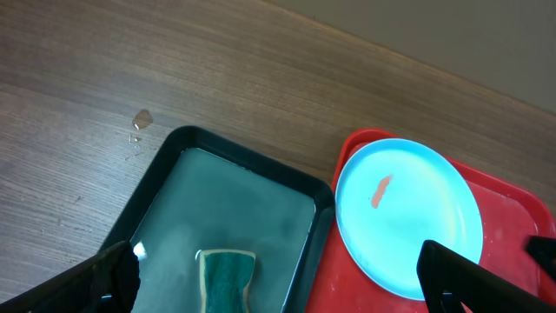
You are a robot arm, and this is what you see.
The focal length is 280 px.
Which side of the image centre is crowded by the smeared plate at (x=426, y=209), left or right?
Answer:
Right.
Turning the photo upside down by spinning it 180 degrees, on which side would the smeared plate at (x=426, y=209) appear, left or right?
Answer:
Left.
